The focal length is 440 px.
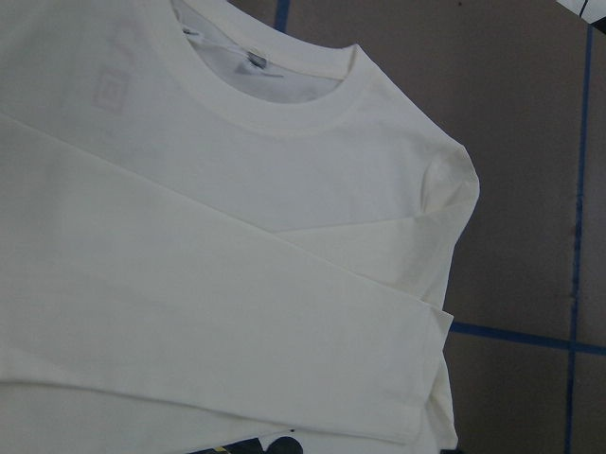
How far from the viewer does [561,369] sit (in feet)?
1.586

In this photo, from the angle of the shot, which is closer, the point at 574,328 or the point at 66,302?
the point at 66,302

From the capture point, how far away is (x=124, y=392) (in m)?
0.284

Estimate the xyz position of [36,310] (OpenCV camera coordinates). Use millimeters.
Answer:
(-162, 49, 267)

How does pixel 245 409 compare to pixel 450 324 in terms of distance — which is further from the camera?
pixel 450 324

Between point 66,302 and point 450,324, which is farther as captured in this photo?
point 450,324

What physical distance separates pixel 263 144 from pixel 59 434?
0.239m

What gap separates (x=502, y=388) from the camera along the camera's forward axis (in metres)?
0.441

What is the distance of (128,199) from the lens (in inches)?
11.67

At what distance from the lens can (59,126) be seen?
28.1 centimetres

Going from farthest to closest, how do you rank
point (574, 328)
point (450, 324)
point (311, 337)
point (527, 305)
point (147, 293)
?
point (574, 328) > point (527, 305) > point (450, 324) > point (311, 337) > point (147, 293)

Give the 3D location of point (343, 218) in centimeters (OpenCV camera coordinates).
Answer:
(3.4, -0.9, 37.3)

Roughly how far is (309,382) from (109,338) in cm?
15.0

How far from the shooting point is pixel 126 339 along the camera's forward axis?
11.36 inches

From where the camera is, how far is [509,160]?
0.473 metres

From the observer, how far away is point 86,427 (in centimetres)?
27.4

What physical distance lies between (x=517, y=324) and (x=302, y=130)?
11.95 inches

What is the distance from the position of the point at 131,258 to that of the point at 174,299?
40 mm

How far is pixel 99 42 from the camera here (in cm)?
29.6

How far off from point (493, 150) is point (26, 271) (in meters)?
0.432

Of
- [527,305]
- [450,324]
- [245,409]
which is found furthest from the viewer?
[527,305]

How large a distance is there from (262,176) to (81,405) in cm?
19.7

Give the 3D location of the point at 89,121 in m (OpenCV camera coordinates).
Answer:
(-0.141, -0.071, 0.290)
